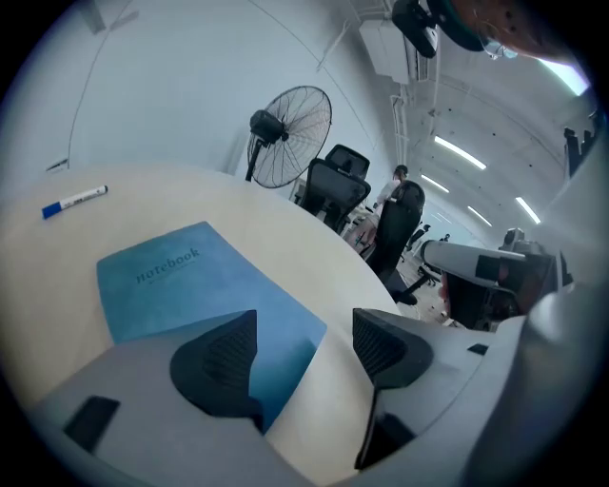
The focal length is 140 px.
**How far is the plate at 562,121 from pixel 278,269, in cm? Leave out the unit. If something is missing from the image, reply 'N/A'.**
N/A

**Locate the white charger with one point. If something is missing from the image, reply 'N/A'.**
N/A

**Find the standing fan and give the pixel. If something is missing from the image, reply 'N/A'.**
284,128

